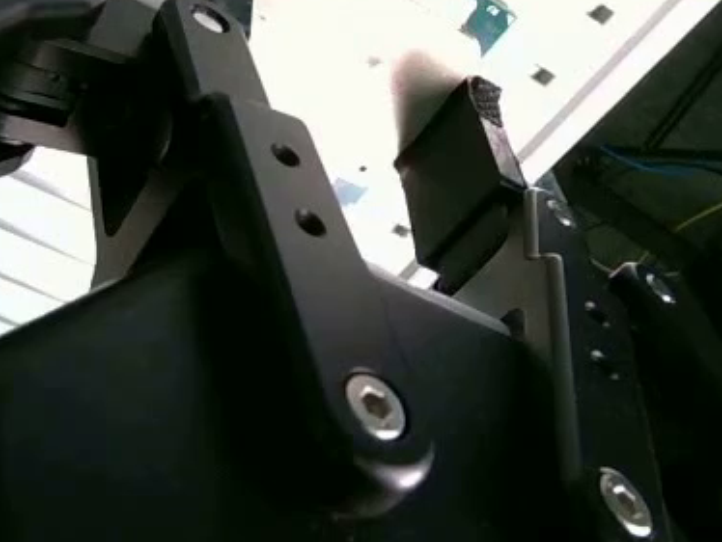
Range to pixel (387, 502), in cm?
6.9 centimetres
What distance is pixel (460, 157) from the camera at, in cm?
15.2 centimetres
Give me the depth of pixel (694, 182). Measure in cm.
149.0 centimetres
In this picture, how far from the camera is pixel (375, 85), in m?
0.156 metres
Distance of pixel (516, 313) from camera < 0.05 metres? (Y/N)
N
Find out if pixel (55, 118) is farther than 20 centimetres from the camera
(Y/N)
N
